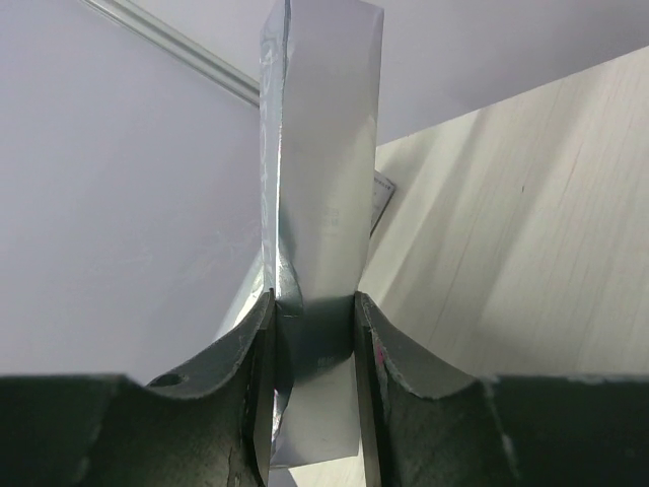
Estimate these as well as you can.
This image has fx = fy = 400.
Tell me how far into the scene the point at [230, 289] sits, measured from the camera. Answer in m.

0.701 meters or so.

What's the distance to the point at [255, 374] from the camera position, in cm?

About 7.8 centimeters from the camera.

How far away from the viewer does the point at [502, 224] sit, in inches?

Its depth is about 5.8 inches.

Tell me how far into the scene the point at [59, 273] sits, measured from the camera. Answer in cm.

Depth: 60.9 centimeters.

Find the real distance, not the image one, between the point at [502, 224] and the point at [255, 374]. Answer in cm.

Best guess: 11.1 centimeters.

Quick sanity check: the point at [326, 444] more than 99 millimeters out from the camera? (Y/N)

Y

